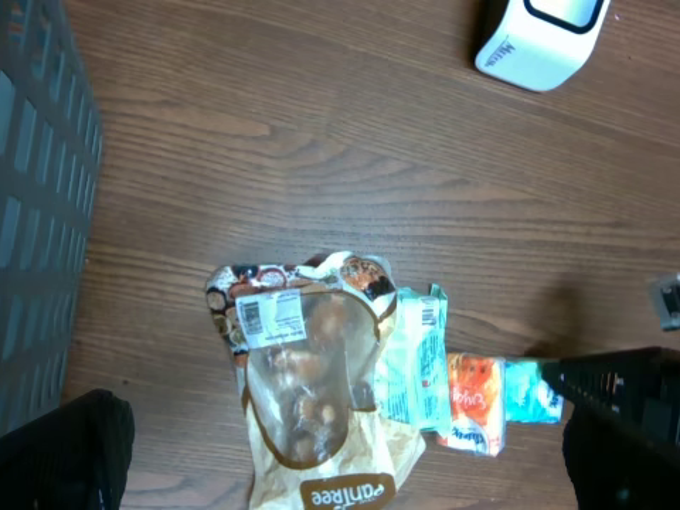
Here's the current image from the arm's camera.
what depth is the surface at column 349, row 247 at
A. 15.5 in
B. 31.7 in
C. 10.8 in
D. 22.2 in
A

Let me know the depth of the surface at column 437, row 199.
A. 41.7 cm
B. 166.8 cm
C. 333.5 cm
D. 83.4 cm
A

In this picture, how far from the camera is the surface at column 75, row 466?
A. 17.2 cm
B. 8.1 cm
B

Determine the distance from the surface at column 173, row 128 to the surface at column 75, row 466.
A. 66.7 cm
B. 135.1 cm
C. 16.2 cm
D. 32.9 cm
D

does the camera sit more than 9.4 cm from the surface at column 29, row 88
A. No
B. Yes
B

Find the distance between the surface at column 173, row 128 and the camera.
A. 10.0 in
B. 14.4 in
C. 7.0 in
B

